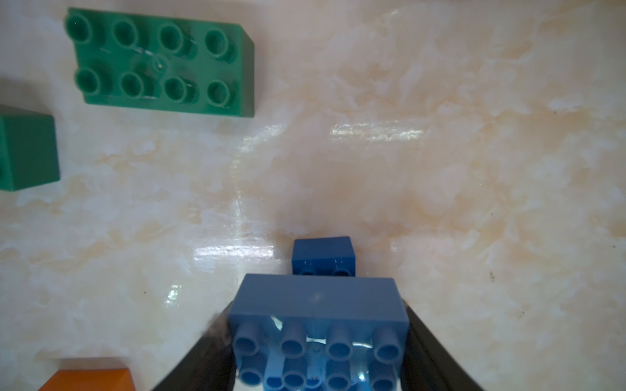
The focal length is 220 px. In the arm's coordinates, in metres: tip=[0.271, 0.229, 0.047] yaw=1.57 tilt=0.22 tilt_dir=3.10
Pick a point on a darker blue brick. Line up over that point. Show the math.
Darker blue brick: pixel (323, 255)
Where the gripper would land: (314, 315)
Error right in the image ≈ 0.004 m
Error up in the image ≈ 0.018 m
Image right, in the arm's axes = (cos(yaw), sin(yaw)) = (cos(1.57), sin(1.57)) = (0.001, 1.000)
Image up, in the arm's axes = (-sin(yaw), cos(yaw)) = (-1.000, 0.001)
Move = error right * image right + error up * image up = 0.004 * (0.001, 1.000) + 0.018 * (-1.000, 0.001) = (-0.018, 0.004) m
New position = tip + move = (0.271, 0.229) + (-0.018, 0.004) = (0.253, 0.233) m
Distance to move = sqrt((-0.018)^2 + 0.004^2) = 0.018 m
Already lined up (within 0.02 m)? 0.018 < 0.02, so yes
